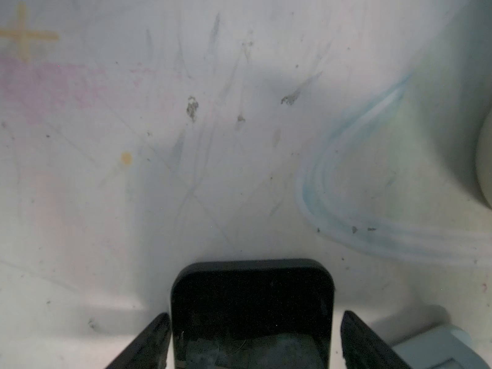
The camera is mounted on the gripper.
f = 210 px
Query: Is the gap between the fingertips and the flat phone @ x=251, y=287 smaller than 0.04 m?
A. No
B. Yes
Result: B.
